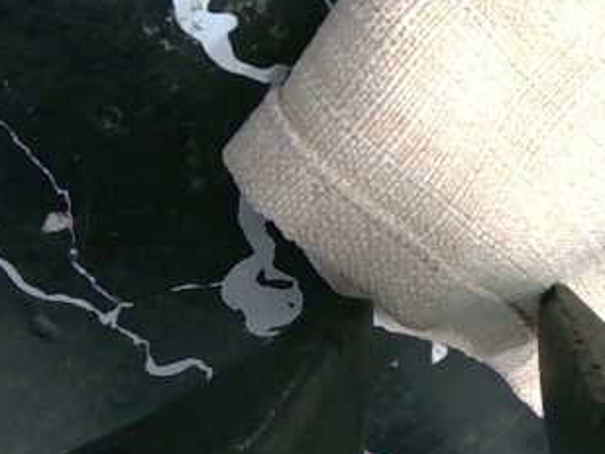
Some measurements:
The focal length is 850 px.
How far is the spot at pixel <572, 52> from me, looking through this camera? 10.8 cm.
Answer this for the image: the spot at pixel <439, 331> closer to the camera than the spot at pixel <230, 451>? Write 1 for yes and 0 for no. 0
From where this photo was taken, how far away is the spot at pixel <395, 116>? 10.6 cm.
